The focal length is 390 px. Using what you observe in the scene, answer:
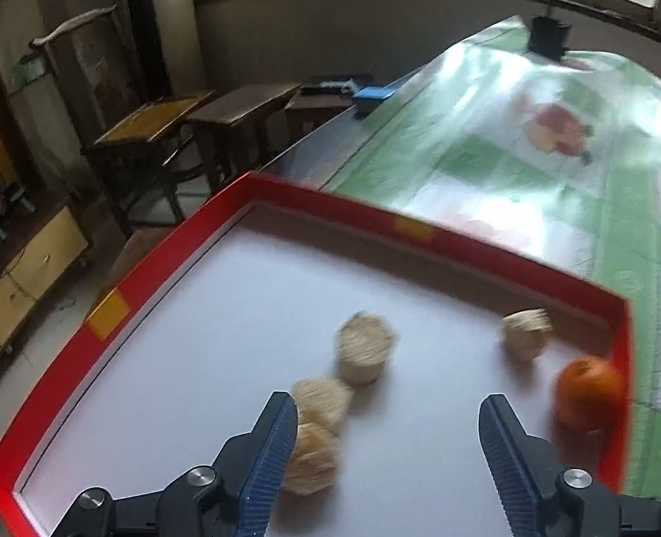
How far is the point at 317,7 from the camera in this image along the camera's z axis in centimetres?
134.6

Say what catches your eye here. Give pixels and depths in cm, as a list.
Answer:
- orange [590, 392]: 13.3 cm
- tray [621, 333]: 16.4 cm

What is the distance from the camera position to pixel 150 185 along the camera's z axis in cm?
176.1

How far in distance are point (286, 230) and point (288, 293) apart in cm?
5.5

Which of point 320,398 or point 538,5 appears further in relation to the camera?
point 538,5

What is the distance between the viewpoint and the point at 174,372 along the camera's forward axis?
0.191m

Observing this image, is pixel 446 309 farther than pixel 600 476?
Yes

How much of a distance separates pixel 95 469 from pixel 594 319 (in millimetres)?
285

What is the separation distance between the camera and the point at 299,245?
0.249 meters

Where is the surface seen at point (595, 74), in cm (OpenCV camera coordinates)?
(33.6, -27.3, 38.8)

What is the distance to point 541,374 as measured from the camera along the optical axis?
17.1cm

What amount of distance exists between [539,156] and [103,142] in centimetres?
144.3

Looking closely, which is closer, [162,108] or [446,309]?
[446,309]

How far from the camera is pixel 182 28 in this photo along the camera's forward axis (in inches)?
57.20

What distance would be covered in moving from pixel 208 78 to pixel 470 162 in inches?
74.57

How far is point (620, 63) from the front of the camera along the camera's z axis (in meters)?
0.433

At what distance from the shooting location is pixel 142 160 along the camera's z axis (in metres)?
1.273

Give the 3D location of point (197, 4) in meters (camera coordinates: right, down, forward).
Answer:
(-0.693, -1.298, 1.528)
